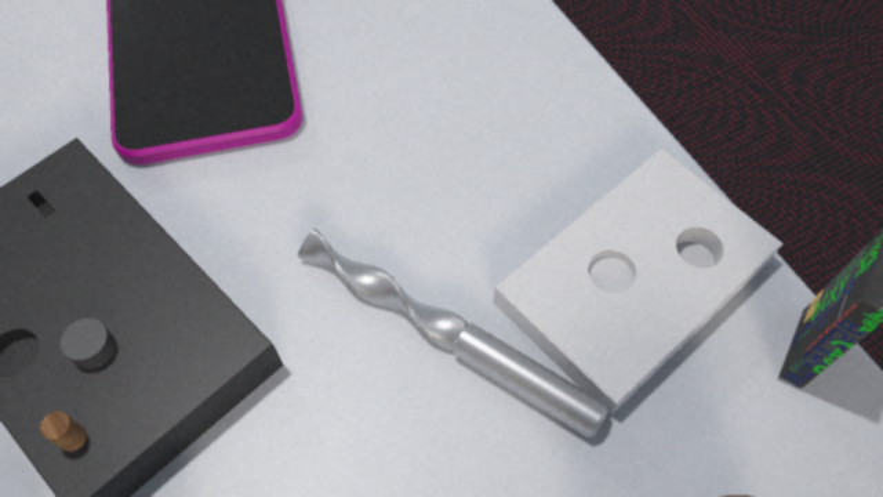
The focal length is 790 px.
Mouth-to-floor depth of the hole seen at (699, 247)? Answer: about 0.4 inches
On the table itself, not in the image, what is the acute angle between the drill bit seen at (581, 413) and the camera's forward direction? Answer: about 56°
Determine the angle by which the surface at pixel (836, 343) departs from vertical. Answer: about 0°
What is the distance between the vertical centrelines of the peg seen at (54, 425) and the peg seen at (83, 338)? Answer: about 1.1 inches
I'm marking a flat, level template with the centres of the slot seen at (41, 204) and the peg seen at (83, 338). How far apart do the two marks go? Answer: about 2.3 inches
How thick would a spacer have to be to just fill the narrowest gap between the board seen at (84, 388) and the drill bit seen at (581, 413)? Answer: about 1.1 inches
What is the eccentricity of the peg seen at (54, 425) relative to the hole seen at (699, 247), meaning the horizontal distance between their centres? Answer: about 7.9 inches
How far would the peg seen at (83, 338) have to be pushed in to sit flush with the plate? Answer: about 0.3 inches
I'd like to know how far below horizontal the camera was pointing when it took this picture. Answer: about 61°
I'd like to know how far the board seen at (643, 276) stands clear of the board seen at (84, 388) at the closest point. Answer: about 2.8 inches
